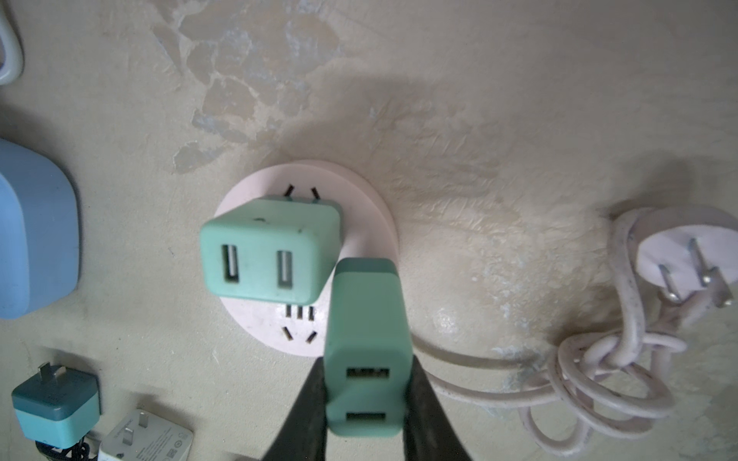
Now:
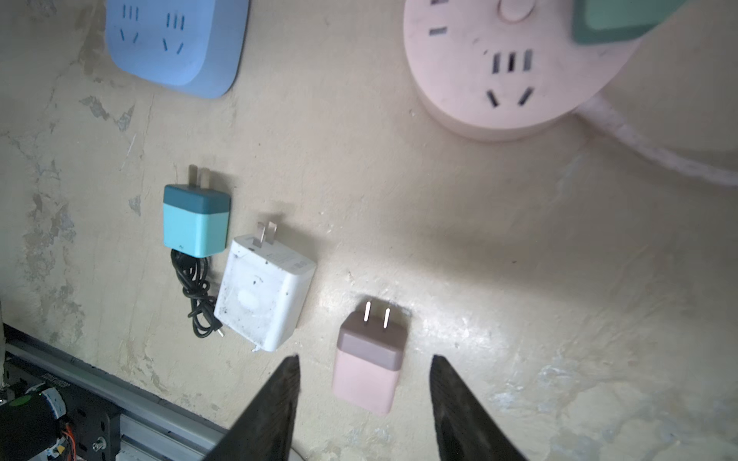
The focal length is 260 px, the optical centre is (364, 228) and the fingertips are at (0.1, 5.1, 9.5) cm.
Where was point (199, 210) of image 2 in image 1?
[57, 418]
